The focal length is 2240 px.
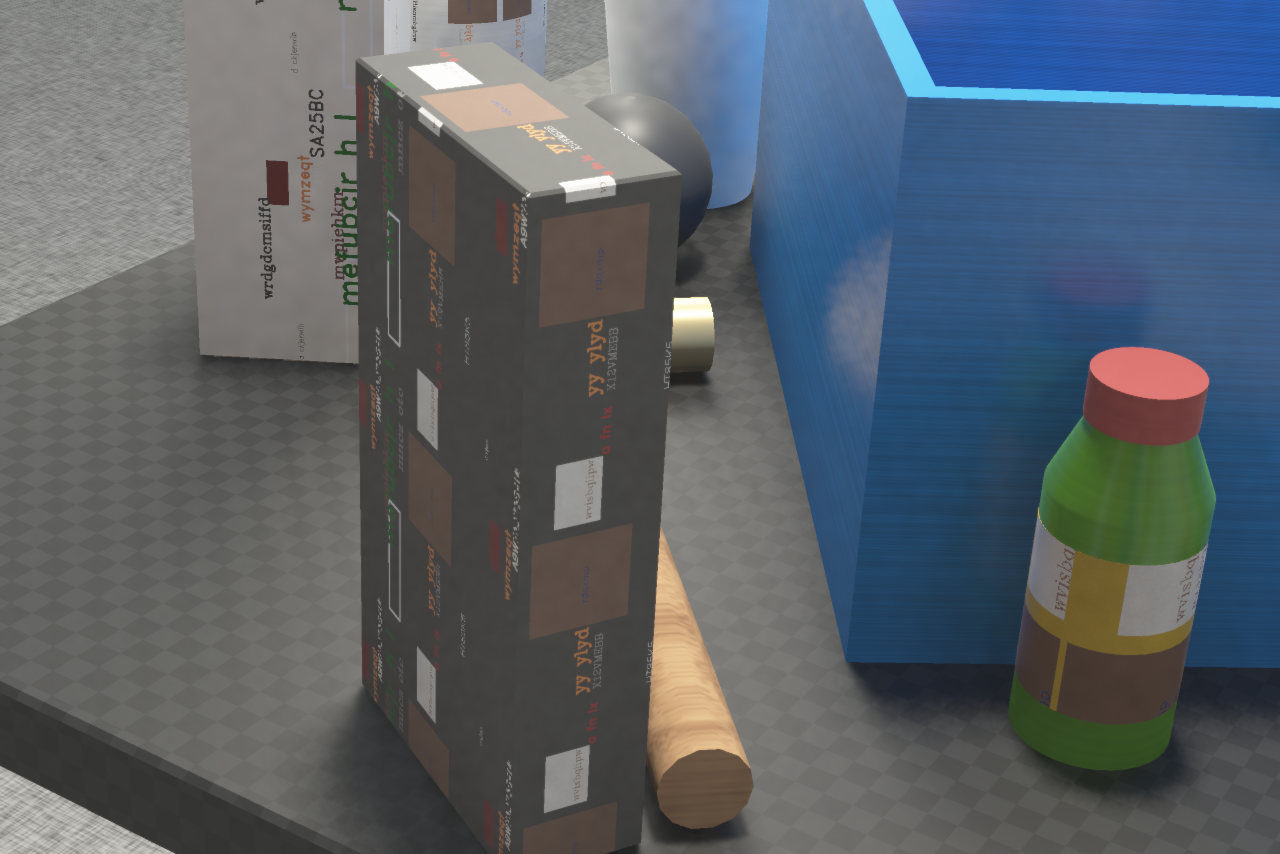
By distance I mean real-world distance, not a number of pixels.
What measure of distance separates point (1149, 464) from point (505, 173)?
7.58 inches

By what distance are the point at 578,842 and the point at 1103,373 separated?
6.98 inches

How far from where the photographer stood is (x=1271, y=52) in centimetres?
86.8

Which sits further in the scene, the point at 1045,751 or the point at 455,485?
the point at 1045,751

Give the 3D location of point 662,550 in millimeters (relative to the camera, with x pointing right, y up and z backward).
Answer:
(6, -36, -645)

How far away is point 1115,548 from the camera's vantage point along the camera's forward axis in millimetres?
569

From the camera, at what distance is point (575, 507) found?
1.654 feet

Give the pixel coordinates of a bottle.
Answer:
(1116, 566)

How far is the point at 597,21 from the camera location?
3953 millimetres

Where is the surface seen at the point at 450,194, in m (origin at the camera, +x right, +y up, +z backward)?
(-0.042, 0.052, -0.498)

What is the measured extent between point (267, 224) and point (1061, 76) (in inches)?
12.42

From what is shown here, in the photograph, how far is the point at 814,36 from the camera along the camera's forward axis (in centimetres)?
73.0

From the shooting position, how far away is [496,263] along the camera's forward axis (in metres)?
0.48

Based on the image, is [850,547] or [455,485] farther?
[850,547]

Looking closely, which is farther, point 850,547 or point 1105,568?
point 850,547

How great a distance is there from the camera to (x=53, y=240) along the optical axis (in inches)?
117.67

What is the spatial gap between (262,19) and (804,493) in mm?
236

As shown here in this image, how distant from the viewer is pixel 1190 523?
56.8 centimetres
